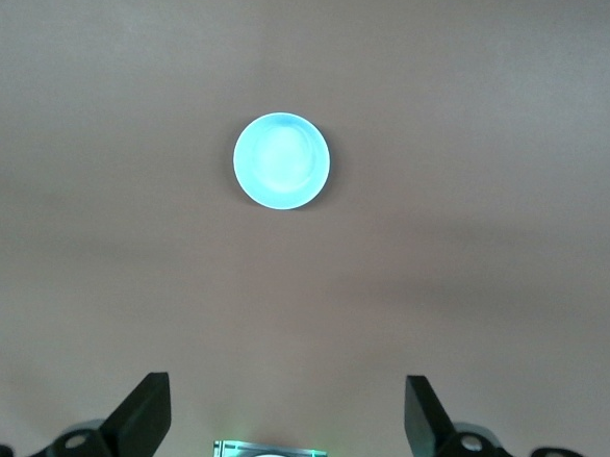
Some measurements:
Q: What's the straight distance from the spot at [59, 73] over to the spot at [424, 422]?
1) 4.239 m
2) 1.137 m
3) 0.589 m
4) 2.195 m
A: 3)
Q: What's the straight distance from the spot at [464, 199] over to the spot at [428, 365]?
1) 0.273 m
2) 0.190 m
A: 1)
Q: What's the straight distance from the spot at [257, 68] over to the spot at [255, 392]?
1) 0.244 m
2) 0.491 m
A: 2)
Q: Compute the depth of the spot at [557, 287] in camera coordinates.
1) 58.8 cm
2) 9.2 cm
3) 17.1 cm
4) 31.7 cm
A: 1)
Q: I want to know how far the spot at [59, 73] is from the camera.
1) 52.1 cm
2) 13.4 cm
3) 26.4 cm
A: 1)
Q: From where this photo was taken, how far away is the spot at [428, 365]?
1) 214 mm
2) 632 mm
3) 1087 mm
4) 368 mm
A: 2)
